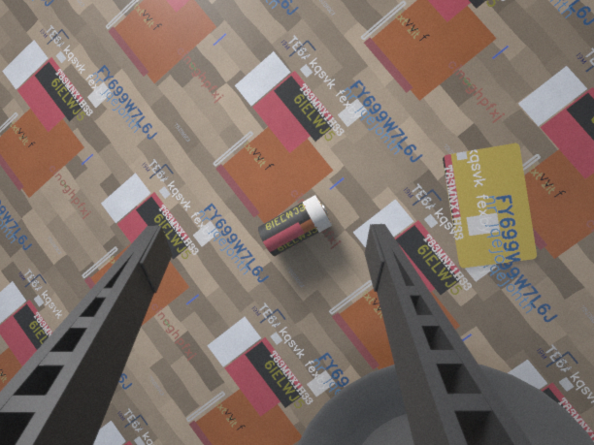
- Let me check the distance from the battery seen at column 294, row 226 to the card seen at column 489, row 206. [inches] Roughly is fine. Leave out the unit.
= 6
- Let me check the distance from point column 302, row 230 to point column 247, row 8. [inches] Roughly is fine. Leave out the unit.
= 7
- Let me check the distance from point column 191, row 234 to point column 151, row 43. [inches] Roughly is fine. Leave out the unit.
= 6
